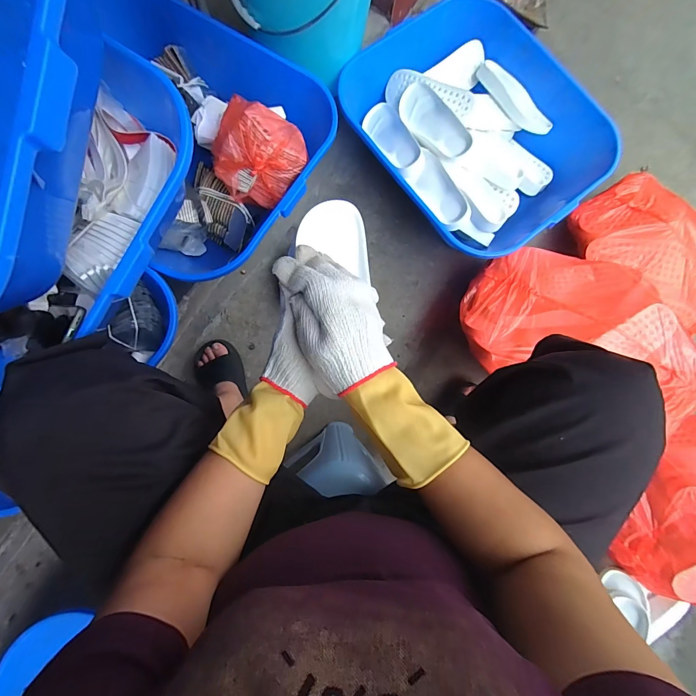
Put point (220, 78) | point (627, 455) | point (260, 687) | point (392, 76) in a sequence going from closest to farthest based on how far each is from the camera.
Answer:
point (260, 687), point (627, 455), point (220, 78), point (392, 76)

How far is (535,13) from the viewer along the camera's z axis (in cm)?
112.0

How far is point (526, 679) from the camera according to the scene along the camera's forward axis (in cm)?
18.4

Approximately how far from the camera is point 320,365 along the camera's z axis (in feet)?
1.20

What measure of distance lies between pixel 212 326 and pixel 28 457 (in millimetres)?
572

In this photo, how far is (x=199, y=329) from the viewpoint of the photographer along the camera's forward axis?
883 mm

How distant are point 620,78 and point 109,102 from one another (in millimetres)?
1382

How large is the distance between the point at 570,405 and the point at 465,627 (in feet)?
1.00

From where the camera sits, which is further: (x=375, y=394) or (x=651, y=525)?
(x=651, y=525)

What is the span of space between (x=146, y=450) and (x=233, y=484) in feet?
0.35

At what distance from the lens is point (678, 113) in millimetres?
1072

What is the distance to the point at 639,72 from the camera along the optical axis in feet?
3.70

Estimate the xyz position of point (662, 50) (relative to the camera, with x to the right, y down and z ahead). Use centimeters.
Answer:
(99.6, -94.6, 116.0)

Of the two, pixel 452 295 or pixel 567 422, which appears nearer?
pixel 567 422

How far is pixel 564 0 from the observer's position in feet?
3.75

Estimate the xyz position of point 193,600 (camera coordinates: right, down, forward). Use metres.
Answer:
(-0.126, 0.206, 0.280)

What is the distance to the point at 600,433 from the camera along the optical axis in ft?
1.29

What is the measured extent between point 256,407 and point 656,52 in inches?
65.24

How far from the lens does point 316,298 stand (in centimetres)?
36.0

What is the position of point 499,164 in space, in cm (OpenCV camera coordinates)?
(36.6, -44.6, 87.3)

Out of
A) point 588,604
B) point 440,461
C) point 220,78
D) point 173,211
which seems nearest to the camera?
point 588,604

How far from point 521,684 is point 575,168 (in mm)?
1099
